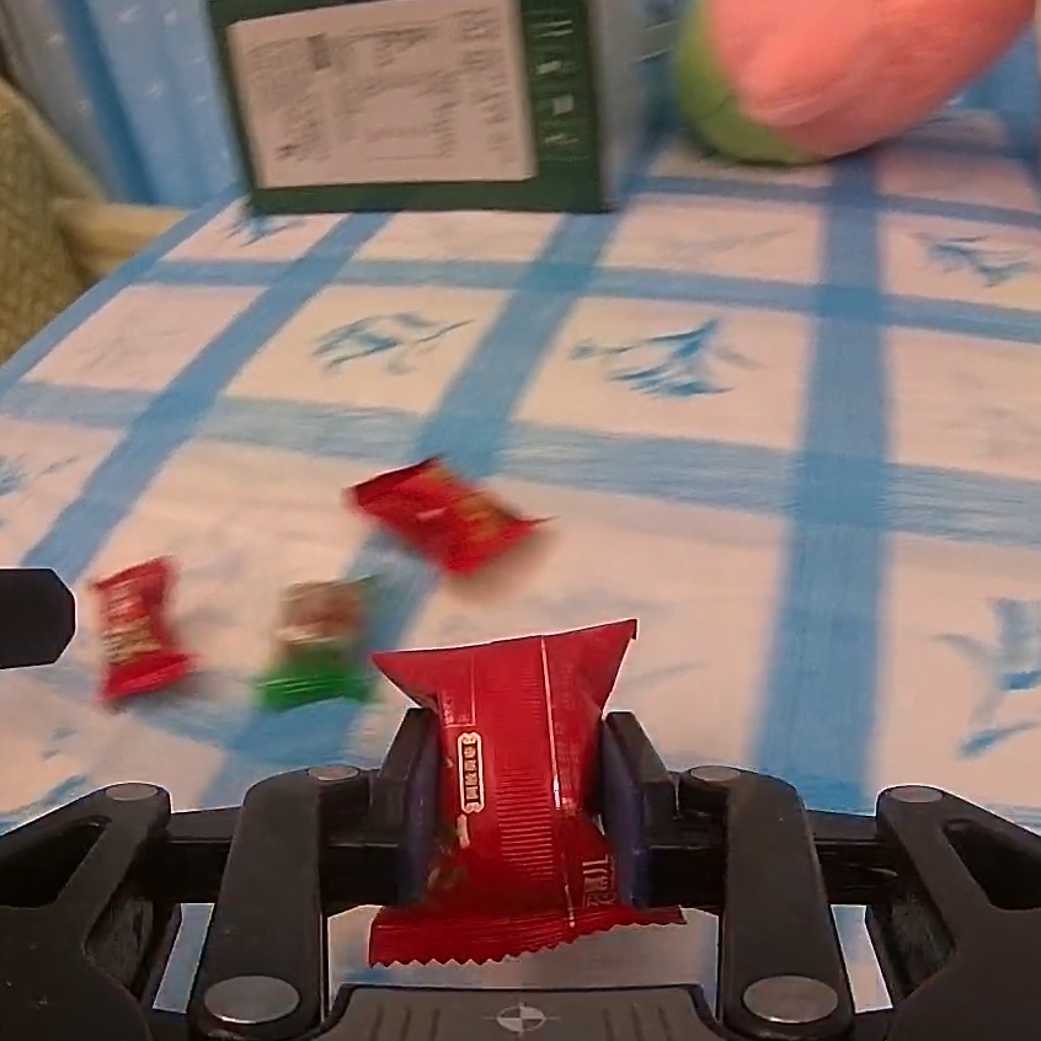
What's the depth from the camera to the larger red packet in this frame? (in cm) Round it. 25
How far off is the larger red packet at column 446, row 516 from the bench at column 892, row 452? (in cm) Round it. 14
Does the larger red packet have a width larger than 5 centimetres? No
